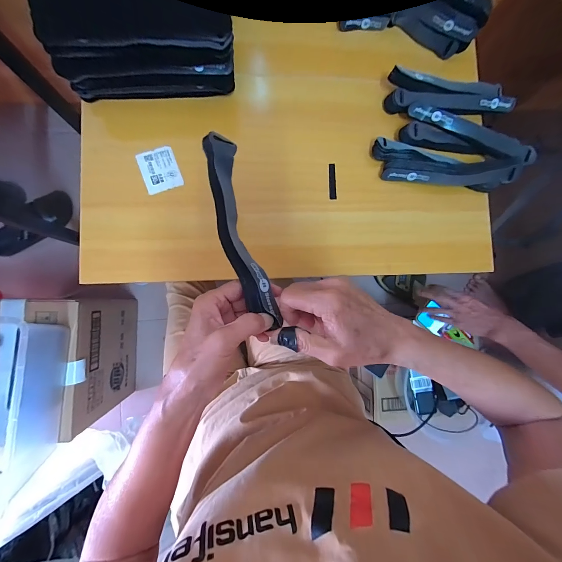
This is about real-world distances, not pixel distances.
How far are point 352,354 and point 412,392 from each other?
1.888ft

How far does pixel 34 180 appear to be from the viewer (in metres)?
0.938

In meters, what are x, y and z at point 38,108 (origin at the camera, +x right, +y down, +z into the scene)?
(-0.764, -0.543, 0.845)

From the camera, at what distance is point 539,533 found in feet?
0.595

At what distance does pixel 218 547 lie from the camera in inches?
7.29

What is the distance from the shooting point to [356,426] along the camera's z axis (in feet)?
1.061

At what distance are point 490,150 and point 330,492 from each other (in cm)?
48.2

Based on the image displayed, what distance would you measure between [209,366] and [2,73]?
1095mm

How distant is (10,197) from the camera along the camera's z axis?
2.635 feet

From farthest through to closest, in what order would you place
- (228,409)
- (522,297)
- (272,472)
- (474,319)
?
(522,297) → (474,319) → (228,409) → (272,472)

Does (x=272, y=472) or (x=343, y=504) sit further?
(x=272, y=472)

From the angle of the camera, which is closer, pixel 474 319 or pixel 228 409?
pixel 228 409

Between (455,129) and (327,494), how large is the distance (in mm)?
473

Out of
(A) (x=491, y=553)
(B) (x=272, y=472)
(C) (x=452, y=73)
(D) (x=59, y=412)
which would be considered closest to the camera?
(A) (x=491, y=553)

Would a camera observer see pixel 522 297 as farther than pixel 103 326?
Yes

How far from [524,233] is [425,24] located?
0.872m

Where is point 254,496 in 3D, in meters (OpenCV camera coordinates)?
(-0.021, 0.173, 0.215)

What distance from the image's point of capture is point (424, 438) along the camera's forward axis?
0.704 m

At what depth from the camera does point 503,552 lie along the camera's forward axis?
168 millimetres

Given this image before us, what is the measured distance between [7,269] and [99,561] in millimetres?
988

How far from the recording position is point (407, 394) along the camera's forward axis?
0.687 metres

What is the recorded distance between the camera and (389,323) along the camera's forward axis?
0.777 ft

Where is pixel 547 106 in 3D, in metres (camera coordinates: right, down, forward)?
(0.854, -0.559, 0.857)
